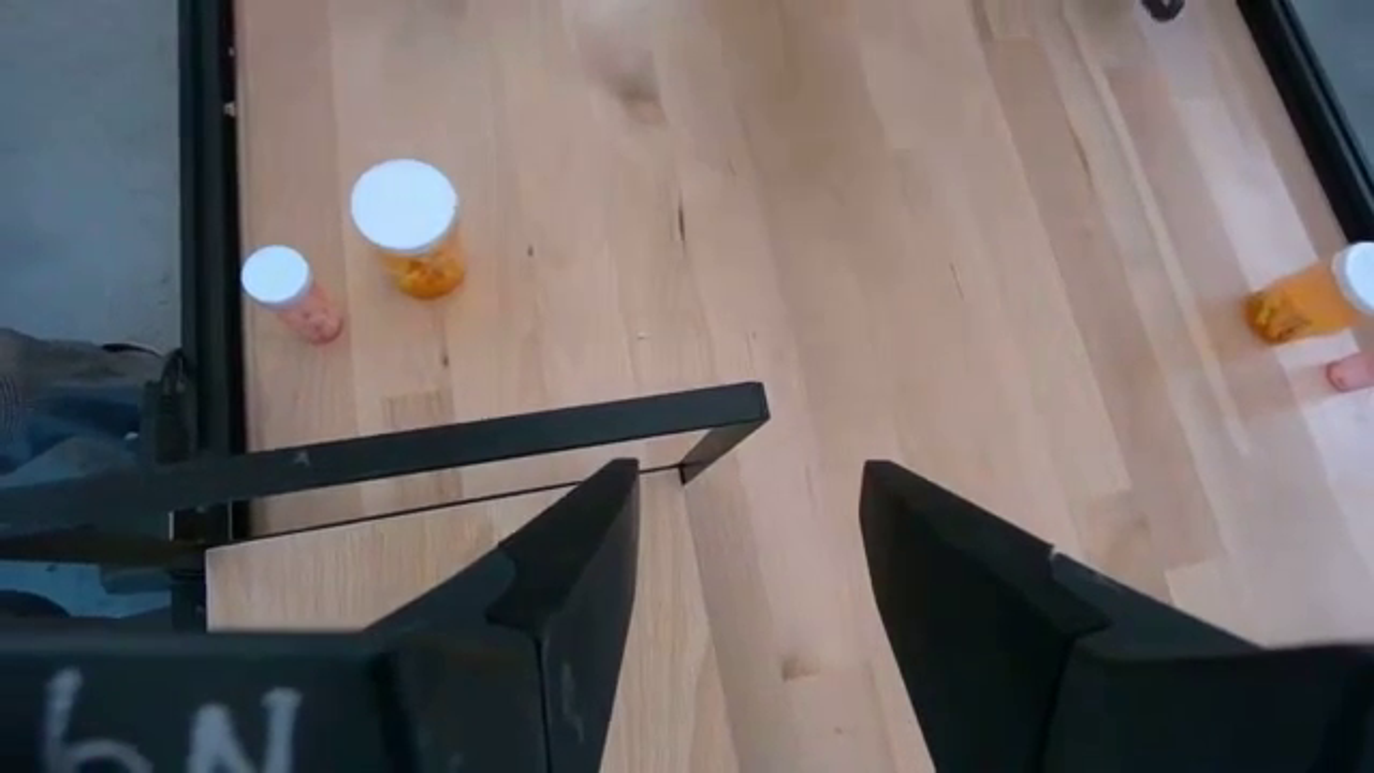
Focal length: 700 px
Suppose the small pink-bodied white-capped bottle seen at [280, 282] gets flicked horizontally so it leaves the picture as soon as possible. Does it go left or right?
Left
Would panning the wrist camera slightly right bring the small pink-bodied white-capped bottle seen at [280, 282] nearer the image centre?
No
